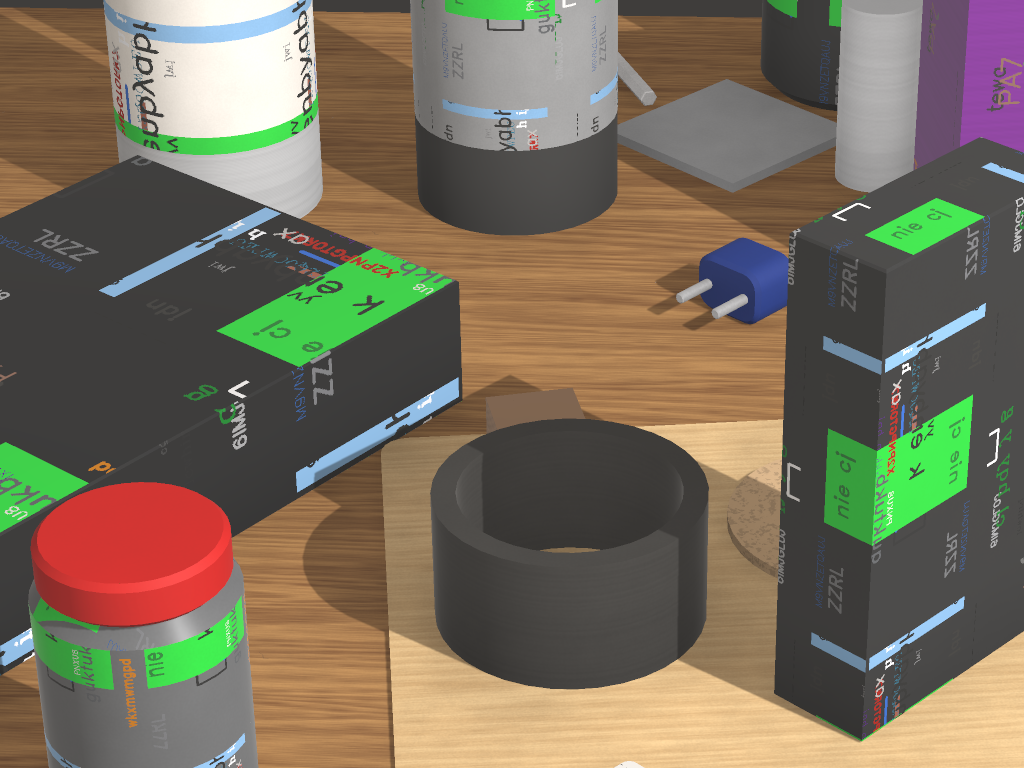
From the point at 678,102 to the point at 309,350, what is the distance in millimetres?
352

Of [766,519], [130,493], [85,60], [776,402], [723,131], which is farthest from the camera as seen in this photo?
[85,60]

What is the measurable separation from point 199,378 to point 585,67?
0.26 metres

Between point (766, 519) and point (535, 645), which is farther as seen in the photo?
point (766, 519)

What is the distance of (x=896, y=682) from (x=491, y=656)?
0.13 metres

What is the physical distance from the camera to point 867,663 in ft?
2.95

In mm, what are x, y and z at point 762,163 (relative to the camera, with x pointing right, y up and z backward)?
(111, 98, -1273)

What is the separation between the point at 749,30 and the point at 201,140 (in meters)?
0.33

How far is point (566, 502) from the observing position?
1.00 metres

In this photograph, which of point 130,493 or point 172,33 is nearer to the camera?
point 130,493

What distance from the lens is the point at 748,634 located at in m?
0.97

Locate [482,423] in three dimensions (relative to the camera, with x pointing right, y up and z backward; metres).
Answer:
(-0.011, -0.015, -1.093)

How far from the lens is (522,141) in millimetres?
1205

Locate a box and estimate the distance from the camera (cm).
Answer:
(903, 440), 86.7 cm

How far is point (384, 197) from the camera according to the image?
4.138ft

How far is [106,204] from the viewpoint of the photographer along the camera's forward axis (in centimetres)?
114.1

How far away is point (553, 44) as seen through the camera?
3.891 ft

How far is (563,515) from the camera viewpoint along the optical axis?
3.305 feet

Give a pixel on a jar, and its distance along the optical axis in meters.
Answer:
(141, 632), 0.820 meters
